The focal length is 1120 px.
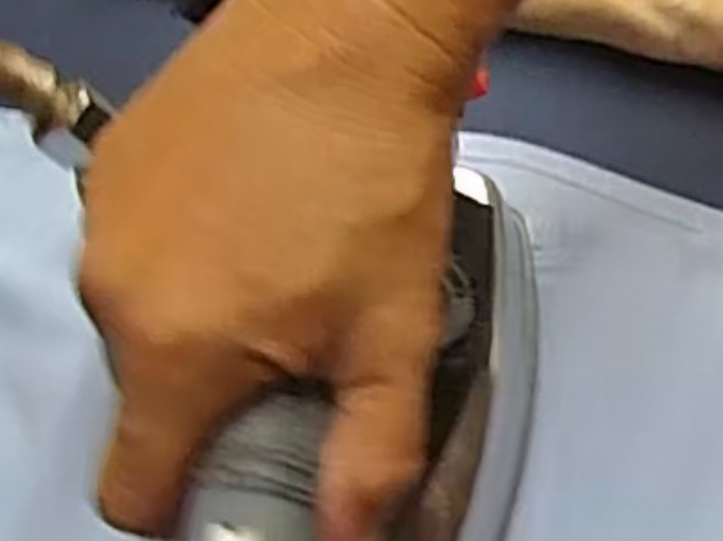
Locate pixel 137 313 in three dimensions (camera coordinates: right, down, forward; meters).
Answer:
(-0.042, 0.008, 0.208)

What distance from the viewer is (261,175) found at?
21.1 cm

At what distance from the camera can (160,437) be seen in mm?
212

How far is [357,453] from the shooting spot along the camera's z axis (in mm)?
219

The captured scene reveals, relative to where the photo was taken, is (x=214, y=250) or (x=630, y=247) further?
(x=630, y=247)

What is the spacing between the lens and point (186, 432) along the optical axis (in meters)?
0.21

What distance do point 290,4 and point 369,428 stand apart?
0.276 ft

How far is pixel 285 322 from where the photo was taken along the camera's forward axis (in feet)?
0.69

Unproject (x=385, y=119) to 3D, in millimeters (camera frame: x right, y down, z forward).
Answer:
(5, -29, 213)

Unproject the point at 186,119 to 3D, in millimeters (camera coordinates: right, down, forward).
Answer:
(-35, -30, 224)

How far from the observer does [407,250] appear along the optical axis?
215 mm

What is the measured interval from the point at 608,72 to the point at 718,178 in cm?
6.0

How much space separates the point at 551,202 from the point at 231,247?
0.21 m

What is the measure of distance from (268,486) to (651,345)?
0.602ft

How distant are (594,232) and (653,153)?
0.04m

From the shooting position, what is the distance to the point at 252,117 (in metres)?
0.21

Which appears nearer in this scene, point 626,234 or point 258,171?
point 258,171

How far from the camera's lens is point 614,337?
14.34 inches

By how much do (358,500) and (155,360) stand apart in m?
0.05

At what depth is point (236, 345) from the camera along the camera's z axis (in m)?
0.21

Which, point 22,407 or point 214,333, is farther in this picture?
point 22,407
